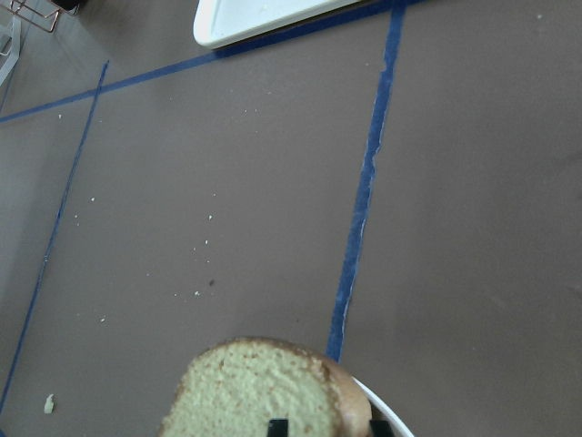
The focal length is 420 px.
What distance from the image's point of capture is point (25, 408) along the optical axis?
1.490 ft

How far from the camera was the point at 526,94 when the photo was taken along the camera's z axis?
0.673ft

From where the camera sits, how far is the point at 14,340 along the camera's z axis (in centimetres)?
51.7

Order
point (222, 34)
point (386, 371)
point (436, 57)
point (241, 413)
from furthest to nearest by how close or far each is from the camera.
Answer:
point (222, 34) → point (436, 57) → point (386, 371) → point (241, 413)

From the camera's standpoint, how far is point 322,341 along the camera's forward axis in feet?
0.794

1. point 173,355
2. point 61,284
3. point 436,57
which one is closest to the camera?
point 436,57

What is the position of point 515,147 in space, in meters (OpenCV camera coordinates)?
(0.108, -0.033, 0.202)

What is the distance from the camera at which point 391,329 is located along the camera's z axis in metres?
0.217

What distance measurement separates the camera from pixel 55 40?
70.9 cm

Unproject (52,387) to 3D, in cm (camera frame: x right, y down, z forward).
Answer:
(-24.5, 17.5, 42.8)

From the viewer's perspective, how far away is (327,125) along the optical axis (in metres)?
0.280

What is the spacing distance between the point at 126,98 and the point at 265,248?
0.305m

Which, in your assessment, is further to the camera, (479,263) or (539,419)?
(479,263)

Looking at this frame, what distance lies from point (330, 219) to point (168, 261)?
0.163m

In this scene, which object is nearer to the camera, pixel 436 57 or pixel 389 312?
pixel 389 312

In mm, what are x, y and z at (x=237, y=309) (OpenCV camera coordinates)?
(-37, 64, 290)

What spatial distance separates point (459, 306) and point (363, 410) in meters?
0.069

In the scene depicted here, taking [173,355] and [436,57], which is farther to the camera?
[173,355]

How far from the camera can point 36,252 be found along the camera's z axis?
53.8 cm

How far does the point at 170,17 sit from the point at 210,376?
0.406 m

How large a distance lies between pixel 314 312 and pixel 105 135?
0.371 metres

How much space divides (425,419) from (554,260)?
0.093m

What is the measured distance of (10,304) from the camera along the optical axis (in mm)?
551
